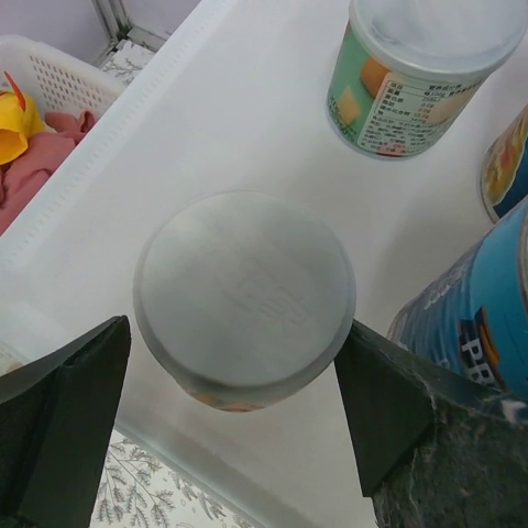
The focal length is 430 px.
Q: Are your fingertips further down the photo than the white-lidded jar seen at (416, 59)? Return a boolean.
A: true
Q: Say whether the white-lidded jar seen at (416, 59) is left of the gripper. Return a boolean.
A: false
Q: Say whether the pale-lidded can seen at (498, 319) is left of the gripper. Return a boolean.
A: false
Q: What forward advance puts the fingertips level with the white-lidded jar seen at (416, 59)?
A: 0.082 metres
